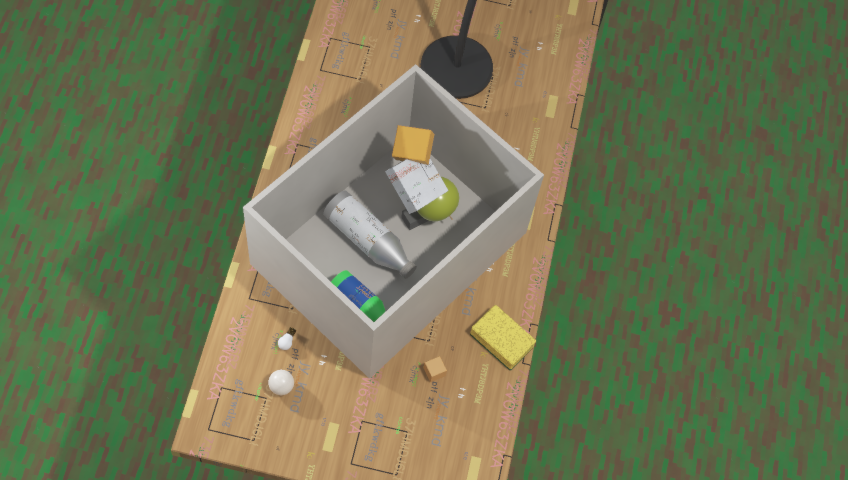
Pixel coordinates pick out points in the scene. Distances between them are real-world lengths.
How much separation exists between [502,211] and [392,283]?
278 millimetres

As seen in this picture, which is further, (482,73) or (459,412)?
(482,73)

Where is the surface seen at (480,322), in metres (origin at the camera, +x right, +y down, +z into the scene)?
(0.097, 0.142, 2.274)

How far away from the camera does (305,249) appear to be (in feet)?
7.70

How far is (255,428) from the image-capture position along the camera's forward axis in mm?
2201

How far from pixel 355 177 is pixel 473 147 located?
0.789 ft

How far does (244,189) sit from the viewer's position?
3070 millimetres

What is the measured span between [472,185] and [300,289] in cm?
40.1

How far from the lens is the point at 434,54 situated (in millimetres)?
2527

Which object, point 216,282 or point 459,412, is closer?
point 459,412

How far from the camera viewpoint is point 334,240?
235.8 cm

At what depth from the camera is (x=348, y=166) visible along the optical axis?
92.07 inches

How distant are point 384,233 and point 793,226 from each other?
1250 mm

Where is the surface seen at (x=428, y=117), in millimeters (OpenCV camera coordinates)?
(8, -218, 2352)

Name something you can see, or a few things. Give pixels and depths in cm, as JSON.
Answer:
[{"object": "block", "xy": [435, 369], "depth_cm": 223.7}, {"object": "box", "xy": [416, 183], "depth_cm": 223.9}]

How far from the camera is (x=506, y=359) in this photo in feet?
7.38

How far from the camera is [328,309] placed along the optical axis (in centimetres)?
215.9
